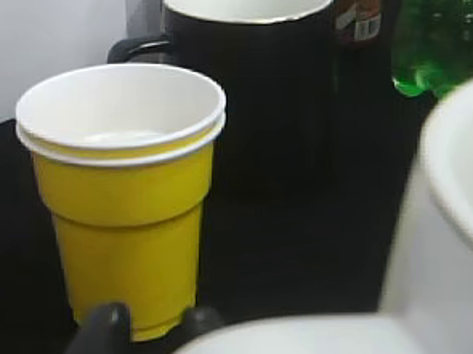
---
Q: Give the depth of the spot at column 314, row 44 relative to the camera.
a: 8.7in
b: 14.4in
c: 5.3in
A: b
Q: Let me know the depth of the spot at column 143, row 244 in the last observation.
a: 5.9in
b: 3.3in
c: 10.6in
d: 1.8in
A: c
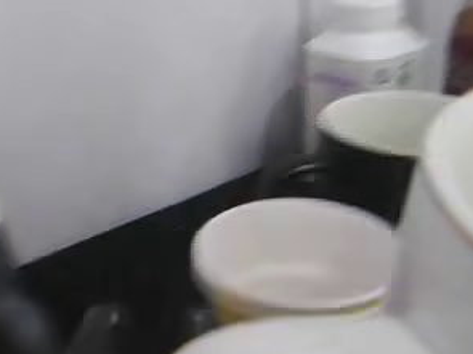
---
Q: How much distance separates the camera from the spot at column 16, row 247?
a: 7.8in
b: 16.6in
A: b
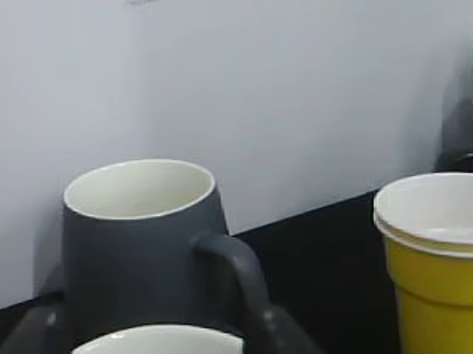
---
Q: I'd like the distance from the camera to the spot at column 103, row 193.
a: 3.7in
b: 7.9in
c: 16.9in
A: c
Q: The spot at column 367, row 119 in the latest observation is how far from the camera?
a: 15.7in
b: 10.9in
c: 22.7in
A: c
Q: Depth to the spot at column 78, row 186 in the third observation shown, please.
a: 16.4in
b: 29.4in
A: a
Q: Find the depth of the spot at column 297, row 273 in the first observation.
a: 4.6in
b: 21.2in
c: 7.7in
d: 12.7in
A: d
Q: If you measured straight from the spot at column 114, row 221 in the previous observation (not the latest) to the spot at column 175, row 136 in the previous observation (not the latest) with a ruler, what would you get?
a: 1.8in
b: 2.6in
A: b
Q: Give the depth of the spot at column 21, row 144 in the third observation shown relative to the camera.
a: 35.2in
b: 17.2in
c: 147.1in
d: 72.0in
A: b
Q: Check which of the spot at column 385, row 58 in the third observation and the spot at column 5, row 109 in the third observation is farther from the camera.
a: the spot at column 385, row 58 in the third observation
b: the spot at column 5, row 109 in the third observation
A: a
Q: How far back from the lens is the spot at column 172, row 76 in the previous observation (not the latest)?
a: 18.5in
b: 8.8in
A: a
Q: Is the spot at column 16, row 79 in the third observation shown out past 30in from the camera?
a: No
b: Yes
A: a
